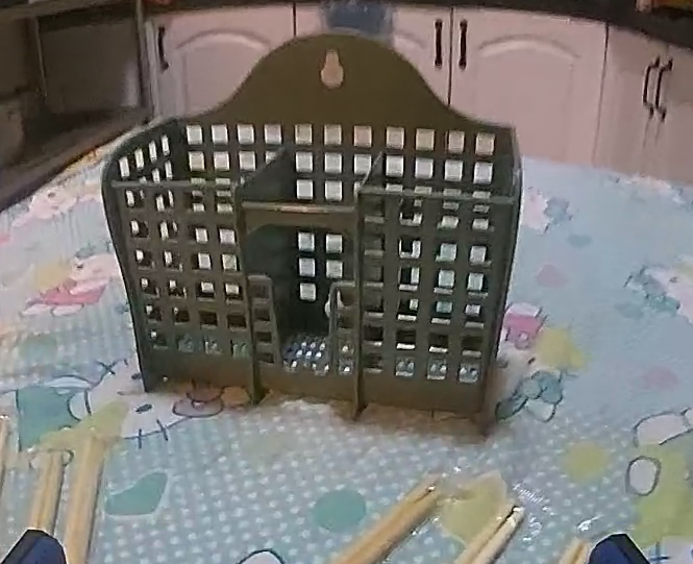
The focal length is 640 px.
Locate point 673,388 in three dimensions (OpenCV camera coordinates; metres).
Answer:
(0.173, 0.051, 0.303)

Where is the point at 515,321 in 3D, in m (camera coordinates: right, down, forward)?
(0.099, 0.022, 0.367)

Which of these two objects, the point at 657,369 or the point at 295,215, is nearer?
the point at 295,215

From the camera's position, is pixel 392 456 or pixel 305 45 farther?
pixel 305 45

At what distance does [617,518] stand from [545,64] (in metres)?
1.554

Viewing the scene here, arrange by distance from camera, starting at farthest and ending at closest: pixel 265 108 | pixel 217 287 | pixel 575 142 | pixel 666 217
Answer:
pixel 575 142 > pixel 666 217 > pixel 265 108 > pixel 217 287

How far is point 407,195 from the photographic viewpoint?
0.246 metres

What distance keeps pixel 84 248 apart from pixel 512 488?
0.369 metres

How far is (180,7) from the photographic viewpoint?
162.7 cm

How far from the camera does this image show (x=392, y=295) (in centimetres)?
26.9

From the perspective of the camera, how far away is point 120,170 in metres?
0.279

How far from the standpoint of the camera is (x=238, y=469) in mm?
258

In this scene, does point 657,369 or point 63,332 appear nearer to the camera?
point 657,369

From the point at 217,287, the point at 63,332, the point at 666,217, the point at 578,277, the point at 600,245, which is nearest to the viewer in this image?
the point at 217,287

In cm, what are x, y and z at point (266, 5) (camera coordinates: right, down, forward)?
(-20.8, -74.9, 160.6)

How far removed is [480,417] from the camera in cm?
28.4

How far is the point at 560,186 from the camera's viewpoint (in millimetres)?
593

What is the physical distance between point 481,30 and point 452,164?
1.417m

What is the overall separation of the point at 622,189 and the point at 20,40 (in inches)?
68.33

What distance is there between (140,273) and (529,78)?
1522 millimetres

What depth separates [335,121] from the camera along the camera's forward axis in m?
0.312

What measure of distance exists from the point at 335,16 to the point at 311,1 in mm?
80

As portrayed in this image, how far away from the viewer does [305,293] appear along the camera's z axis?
317 millimetres
